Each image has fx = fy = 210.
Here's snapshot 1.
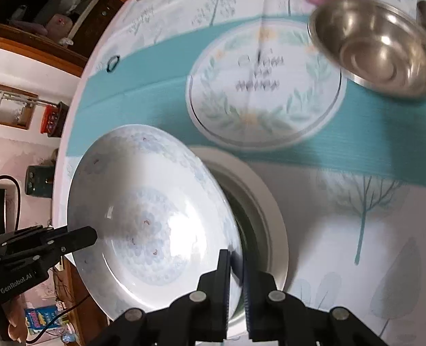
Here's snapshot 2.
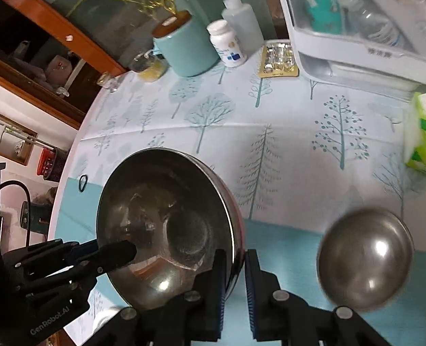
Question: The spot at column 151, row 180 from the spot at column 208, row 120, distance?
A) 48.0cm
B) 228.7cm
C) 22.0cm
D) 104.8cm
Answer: C

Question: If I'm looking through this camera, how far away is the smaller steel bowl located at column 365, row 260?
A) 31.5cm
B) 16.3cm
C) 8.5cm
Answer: B

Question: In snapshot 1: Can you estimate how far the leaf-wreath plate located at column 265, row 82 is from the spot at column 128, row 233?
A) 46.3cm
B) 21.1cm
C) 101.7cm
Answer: B

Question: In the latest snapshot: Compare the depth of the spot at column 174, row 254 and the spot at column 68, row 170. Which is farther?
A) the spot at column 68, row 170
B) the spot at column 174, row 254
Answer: A

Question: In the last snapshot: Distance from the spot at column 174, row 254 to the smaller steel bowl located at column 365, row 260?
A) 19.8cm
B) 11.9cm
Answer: A

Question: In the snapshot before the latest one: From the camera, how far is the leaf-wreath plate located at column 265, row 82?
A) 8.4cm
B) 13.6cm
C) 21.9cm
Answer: C

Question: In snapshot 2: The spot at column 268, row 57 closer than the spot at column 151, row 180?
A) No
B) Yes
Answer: A

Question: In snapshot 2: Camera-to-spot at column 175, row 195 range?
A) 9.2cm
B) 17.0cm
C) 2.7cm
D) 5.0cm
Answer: B

